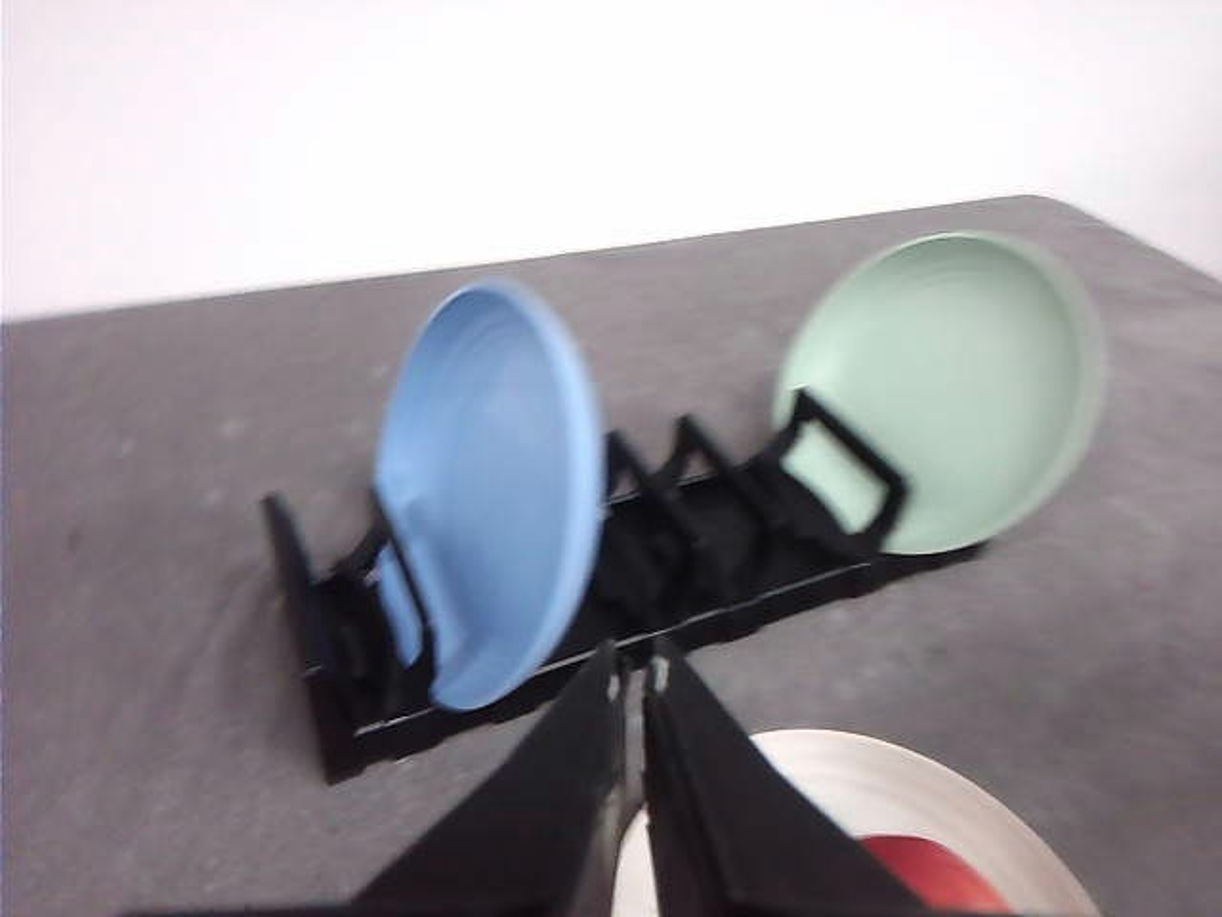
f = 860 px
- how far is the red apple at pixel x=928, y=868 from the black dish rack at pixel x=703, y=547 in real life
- Approximately 174 mm
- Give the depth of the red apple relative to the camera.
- Approximately 314 mm
